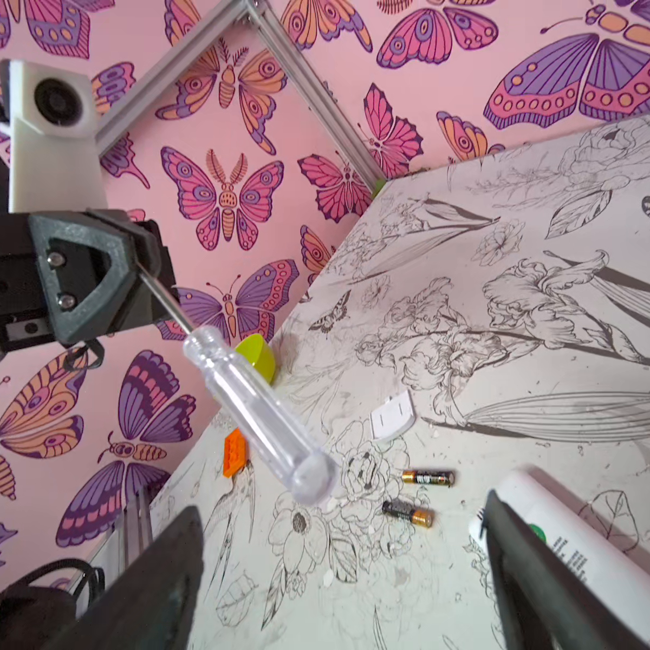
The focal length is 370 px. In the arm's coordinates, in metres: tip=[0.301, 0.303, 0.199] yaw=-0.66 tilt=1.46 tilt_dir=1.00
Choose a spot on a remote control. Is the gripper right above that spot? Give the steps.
Remote control: pixel (580, 557)
Spot straight below the gripper: below the picture
Error right in the picture ≈ 0.027 m
Error up in the picture ≈ 0.041 m
Picture right, in the arm's axes = (cos(yaw), sin(yaw)) = (cos(-0.66), sin(-0.66)) = (0.790, -0.613)
Picture up, in the arm's axes = (-sin(yaw), cos(yaw)) = (0.613, 0.790)
Move = error right × picture right + error up × picture up = 0.027 × (0.790, -0.613) + 0.041 × (0.613, 0.790) = (0.046, 0.016) m
New position = tip + move = (0.301, 0.303) + (0.046, 0.016) = (0.347, 0.319) m
Distance to move = √(0.046² + 0.016²) = 0.049 m
Lined up (within 0.02 m)? 0.049 ≥ 0.02, so no
